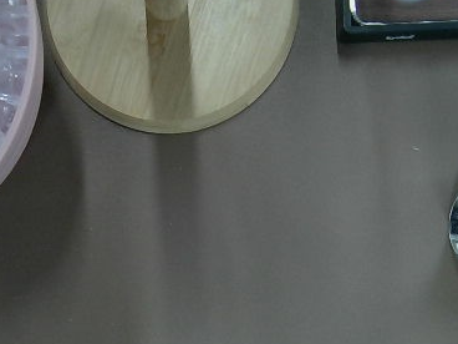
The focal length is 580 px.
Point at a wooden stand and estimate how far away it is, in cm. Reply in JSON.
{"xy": [169, 59], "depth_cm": 34.1}
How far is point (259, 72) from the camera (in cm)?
33.9
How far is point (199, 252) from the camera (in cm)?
34.8
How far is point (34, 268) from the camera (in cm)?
35.2
